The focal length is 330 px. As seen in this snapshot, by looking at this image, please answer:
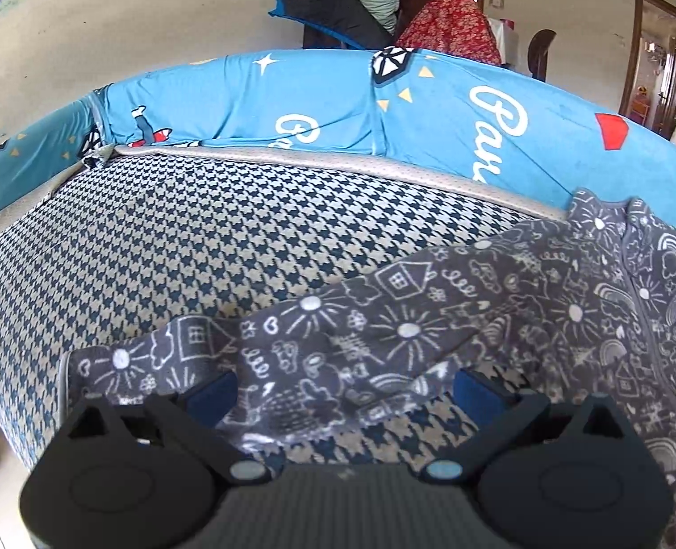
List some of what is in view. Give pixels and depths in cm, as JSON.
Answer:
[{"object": "blue printed cover", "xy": [338, 102], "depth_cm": 44.1}, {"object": "seat", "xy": [181, 244], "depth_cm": 35.0}]

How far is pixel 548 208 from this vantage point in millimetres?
374

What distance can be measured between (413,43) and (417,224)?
121.2 cm

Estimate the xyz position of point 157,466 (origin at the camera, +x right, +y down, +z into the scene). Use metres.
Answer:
(-0.038, 0.039, 0.052)

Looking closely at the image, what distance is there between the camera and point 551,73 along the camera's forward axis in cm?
234.2

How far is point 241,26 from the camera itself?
119.2cm

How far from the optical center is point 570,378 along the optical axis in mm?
183

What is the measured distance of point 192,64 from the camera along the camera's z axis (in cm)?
50.9

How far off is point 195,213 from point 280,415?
0.978ft

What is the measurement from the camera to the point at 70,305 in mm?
282

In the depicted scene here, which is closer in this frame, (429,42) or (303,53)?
(303,53)

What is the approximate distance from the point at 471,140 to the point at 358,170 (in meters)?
0.16

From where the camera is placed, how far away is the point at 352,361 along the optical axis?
0.23m

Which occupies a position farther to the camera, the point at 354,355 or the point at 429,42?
the point at 429,42

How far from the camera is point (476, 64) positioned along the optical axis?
37.0 centimetres

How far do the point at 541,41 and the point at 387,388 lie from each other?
2065 mm

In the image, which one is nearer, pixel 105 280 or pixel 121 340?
pixel 121 340

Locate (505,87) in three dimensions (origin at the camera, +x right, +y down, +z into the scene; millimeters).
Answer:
(218, -252, 351)
